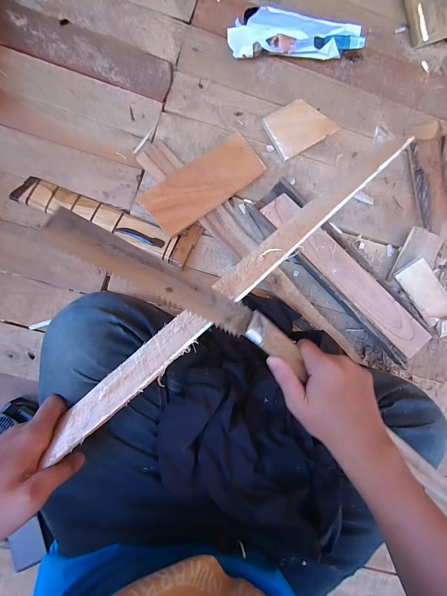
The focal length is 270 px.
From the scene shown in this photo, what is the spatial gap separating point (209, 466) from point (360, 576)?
1.641 feet

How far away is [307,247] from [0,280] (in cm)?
57.0

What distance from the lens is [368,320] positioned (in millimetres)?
504

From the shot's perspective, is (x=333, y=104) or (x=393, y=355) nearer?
(x=393, y=355)

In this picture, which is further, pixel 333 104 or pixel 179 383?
pixel 333 104

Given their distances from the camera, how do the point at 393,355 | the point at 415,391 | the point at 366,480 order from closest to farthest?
the point at 366,480 → the point at 415,391 → the point at 393,355

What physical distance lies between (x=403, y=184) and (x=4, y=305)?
0.844m

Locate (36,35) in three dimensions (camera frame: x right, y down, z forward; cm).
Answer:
(-36.0, -50.7, 52.3)

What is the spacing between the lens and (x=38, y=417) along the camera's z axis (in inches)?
10.34

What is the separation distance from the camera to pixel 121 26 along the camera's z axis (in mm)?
544

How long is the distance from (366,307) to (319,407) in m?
0.313

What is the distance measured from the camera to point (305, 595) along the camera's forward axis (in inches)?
14.17

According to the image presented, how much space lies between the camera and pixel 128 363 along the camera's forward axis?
291 mm

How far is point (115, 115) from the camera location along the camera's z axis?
0.533m

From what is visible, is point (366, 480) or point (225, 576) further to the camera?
point (225, 576)

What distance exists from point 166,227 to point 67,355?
0.982ft

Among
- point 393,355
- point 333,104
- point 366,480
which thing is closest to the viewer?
point 366,480

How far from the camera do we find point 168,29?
1.825ft

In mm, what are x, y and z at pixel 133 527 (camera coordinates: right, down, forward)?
(-106, 270, 320)

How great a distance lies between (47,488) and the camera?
224 millimetres

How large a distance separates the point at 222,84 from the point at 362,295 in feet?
1.679

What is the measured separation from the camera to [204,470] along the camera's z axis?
321mm

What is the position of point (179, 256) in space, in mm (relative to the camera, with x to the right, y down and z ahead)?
(-82, -78, 504)
